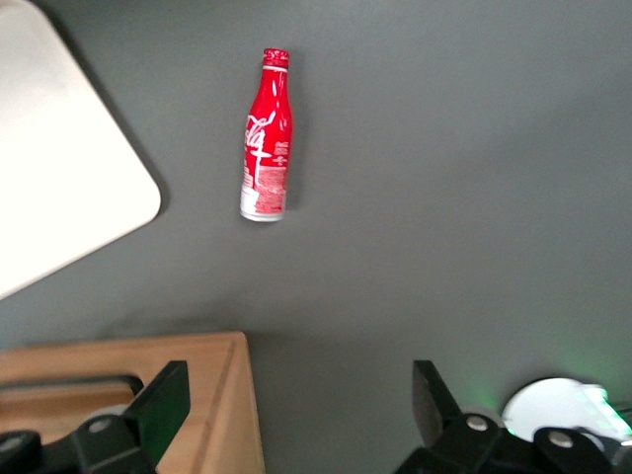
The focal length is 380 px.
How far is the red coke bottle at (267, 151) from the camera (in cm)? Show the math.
Real size ≈ 18.5 cm
Edge pixels: (262, 221), (275, 48)
Size in pixels = √((275 - 262)² + (221 - 48)²) = 173 px
Distance = focal length × real size / size in pixels = 380 × 18.5 / 173 = 40.6 cm
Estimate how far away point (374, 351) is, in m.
0.558
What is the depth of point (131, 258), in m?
0.487
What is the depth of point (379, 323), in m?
0.545
